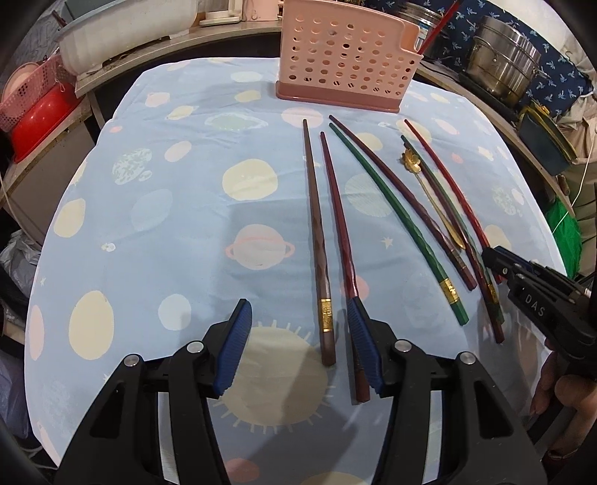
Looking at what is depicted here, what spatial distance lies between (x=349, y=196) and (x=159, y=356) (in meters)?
0.182

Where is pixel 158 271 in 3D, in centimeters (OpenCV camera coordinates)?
(-9.6, 2.0, 13.6)

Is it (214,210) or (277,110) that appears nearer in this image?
(214,210)

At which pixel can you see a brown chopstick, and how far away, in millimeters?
(317, 238), 158 millimeters

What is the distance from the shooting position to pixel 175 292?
0.429 ft

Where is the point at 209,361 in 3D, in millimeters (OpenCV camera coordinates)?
(-32, 44, 72)

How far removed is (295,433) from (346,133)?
270mm

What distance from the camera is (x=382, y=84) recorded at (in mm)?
240

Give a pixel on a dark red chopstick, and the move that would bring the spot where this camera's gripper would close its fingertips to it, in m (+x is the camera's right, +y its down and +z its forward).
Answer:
[337,220], offset (0.029, -0.051, 0.038)

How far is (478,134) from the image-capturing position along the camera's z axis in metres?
0.291

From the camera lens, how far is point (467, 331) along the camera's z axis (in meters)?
0.132

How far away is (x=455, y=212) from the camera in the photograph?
0.188 m

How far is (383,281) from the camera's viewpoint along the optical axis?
148mm

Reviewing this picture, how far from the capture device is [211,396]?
6.2 cm

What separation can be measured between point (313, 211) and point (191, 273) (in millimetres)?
97

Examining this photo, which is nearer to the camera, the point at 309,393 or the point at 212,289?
the point at 309,393

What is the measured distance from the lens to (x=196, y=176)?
7.01 inches

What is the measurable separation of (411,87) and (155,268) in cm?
52.0

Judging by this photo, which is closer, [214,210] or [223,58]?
[214,210]
